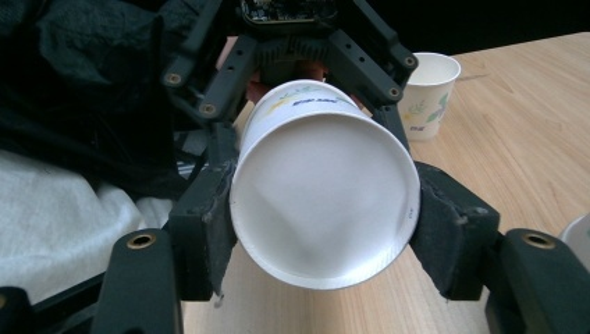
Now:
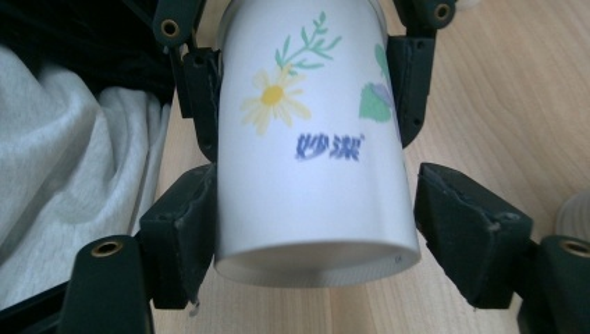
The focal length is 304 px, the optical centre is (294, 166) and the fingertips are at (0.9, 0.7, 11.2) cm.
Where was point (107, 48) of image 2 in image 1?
[146, 169]
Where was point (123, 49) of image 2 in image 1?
[156, 168]
